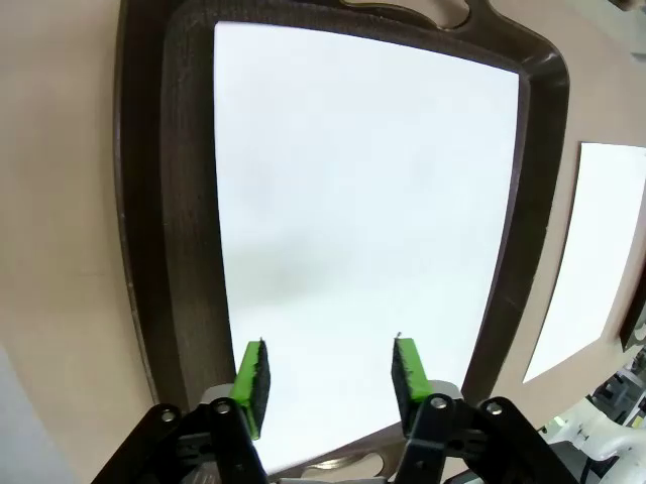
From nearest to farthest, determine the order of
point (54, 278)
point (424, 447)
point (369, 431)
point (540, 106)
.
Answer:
point (424, 447), point (54, 278), point (540, 106), point (369, 431)

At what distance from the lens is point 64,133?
0.14 meters

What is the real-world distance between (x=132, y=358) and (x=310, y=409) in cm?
13.7

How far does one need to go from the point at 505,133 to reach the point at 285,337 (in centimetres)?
20.9

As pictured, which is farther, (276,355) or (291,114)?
(276,355)

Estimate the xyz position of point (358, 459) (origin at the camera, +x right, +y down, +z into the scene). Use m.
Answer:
(0.038, 0.213, 0.316)

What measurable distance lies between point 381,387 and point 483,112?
22.4 centimetres

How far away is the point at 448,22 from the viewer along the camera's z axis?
0.18 meters

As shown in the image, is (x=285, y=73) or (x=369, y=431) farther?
(x=369, y=431)

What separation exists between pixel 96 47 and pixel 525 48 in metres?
0.26

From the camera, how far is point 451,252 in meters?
0.25

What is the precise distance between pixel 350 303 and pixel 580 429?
0.89 meters

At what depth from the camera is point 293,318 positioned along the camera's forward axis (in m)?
0.23

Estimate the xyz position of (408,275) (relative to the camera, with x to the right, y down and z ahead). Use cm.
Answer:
(6.0, 2.2, 24.5)

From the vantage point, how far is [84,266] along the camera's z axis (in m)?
0.17

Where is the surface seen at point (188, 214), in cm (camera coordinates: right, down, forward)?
(-6.9, -1.6, 18.1)

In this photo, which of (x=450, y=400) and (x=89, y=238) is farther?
(x=89, y=238)

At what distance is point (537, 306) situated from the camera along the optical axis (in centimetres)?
33.5

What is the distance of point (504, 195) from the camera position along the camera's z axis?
0.825ft

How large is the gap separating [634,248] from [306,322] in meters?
0.53

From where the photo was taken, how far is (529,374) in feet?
1.28

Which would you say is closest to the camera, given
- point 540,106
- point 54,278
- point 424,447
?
point 424,447

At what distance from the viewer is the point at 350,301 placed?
0.24m
